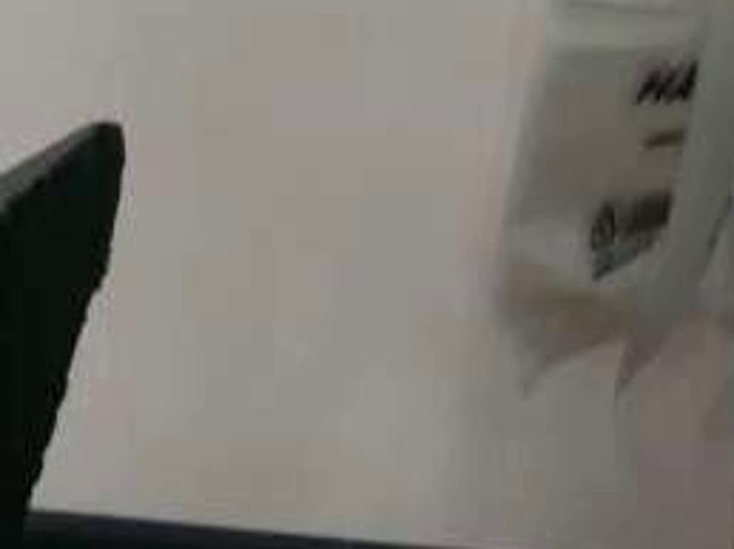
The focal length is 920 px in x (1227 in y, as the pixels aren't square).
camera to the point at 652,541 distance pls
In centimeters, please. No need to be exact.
Approximately 56 centimeters.
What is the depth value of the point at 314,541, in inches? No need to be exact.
Roughly 22 inches.
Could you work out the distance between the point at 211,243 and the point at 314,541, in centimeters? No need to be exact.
Just about 16 centimeters.
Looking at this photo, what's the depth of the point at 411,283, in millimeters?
The camera is 480 millimeters from the point at 411,283.
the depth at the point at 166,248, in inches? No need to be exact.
The depth is 19 inches.
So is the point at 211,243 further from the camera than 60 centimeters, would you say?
No.
